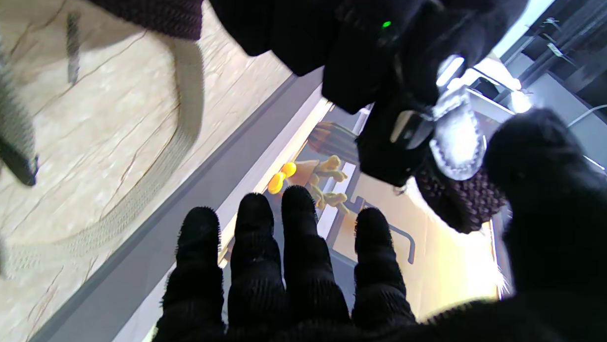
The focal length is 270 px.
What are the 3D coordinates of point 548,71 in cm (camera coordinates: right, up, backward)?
(283.0, 114.6, -303.8)

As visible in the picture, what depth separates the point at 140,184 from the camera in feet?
1.20

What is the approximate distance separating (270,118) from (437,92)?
0.62 metres

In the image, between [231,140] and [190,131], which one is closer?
[190,131]

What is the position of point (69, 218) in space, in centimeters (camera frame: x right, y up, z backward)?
(-24.1, -4.9, -27.8)

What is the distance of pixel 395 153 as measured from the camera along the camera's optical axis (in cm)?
10.2

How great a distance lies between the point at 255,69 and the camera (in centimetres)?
52.9

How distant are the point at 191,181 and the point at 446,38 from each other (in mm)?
505

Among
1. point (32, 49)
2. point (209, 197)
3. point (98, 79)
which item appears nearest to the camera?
point (32, 49)

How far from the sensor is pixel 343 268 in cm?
47.8

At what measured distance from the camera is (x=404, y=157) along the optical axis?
0.10 m

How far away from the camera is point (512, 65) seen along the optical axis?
129.96 inches

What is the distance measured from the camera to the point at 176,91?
0.33m

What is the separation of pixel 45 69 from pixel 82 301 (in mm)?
332

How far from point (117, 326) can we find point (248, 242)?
385 millimetres

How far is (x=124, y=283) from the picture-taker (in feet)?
1.27

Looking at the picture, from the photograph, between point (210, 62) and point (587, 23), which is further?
point (587, 23)

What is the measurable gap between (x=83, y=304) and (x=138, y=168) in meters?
0.20

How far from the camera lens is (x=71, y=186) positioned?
0.25 m

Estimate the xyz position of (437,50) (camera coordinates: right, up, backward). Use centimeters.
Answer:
(4.1, 3.7, -8.3)

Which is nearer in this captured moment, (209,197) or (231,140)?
(209,197)

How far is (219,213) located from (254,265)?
1.372 ft

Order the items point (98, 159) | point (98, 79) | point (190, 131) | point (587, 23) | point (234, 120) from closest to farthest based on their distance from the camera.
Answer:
point (98, 79) → point (98, 159) → point (190, 131) → point (234, 120) → point (587, 23)
